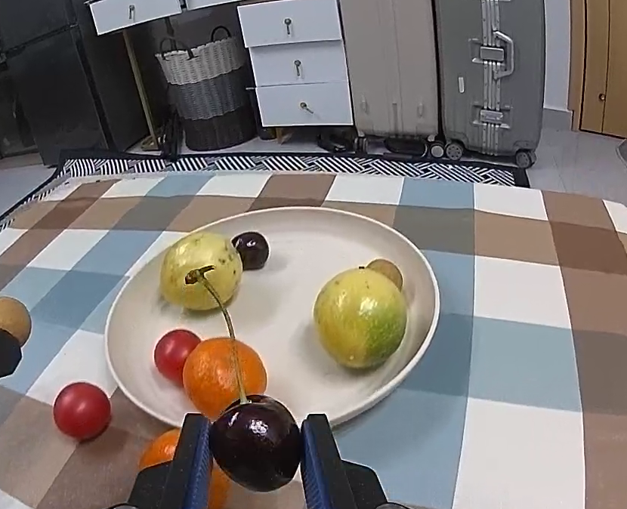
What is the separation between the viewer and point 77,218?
0.450 metres

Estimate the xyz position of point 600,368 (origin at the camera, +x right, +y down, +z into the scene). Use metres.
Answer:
(0.168, 0.058, 0.225)

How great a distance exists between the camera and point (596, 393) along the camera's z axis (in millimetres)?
211

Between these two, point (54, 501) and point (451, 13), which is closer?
point (54, 501)

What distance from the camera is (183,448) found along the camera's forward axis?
94 millimetres

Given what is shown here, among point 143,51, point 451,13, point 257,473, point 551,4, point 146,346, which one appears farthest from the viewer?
point 143,51

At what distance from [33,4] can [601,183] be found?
2324 millimetres

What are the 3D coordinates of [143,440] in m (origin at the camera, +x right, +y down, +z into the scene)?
(-0.088, 0.096, 0.216)

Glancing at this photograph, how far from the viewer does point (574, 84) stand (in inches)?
65.01

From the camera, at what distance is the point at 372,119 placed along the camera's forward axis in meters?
1.559

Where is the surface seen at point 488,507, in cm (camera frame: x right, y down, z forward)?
(8.0, 10.7, 17.1)

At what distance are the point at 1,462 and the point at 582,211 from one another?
47.6cm

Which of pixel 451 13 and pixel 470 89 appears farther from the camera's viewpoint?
pixel 470 89

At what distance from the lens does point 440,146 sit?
1.520 metres

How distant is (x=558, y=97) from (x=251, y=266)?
1.919m

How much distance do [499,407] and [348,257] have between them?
14.7 centimetres

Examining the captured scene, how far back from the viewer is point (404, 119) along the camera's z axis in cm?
152.3

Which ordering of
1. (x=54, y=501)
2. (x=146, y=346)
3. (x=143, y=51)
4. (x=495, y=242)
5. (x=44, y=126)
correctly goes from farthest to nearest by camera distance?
1. (x=44, y=126)
2. (x=143, y=51)
3. (x=495, y=242)
4. (x=146, y=346)
5. (x=54, y=501)

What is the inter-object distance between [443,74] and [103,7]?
49.70 inches

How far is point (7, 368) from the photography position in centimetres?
14.7

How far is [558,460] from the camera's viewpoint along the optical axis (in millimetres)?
184

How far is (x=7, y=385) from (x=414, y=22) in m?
1.442

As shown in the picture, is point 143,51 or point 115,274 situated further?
point 143,51
